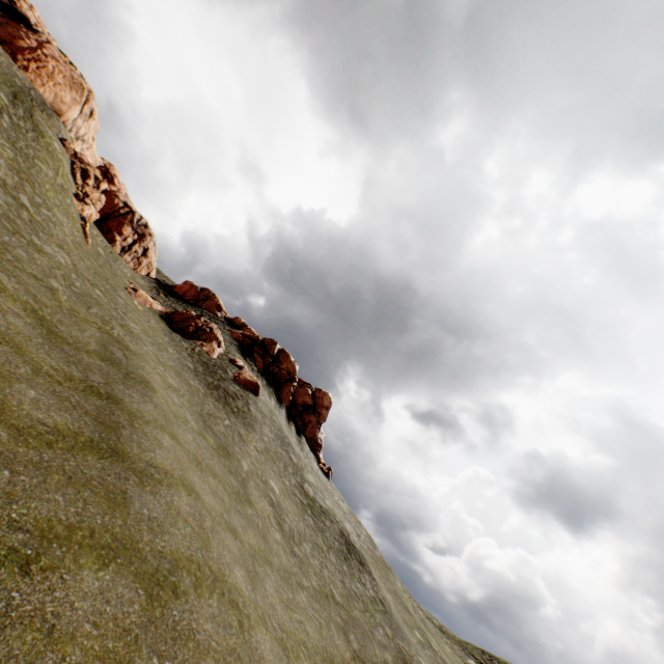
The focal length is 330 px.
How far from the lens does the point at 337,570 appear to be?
21.0 m

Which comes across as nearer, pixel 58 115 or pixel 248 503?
pixel 248 503

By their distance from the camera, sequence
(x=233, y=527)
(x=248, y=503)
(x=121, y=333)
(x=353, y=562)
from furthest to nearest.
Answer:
(x=353, y=562)
(x=121, y=333)
(x=248, y=503)
(x=233, y=527)

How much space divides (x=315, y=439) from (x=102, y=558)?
45409 millimetres

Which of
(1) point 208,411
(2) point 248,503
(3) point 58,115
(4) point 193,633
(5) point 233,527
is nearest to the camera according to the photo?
(4) point 193,633

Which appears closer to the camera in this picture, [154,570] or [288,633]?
[154,570]

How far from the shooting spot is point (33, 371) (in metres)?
9.29

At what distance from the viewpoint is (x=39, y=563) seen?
5.30 metres

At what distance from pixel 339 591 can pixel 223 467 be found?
10212 mm

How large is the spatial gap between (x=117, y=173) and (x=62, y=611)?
80.9 metres

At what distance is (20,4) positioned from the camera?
107ft

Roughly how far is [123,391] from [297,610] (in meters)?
11.1

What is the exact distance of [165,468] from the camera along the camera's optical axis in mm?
10305

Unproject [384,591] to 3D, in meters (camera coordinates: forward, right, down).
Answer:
(24.75, 3.91, 19.37)

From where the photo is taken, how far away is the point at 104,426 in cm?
973

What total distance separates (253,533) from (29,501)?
1035 cm

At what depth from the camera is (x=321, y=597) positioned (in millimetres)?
16812

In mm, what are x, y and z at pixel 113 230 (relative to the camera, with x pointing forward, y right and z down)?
(35281, -23208, -10750)

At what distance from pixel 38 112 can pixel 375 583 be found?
4351 centimetres

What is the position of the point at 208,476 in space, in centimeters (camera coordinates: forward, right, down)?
(1398, -522, 609)

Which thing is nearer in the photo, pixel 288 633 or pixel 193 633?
pixel 193 633

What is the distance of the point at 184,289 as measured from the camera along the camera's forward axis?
45.1 meters

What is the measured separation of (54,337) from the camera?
11836 millimetres
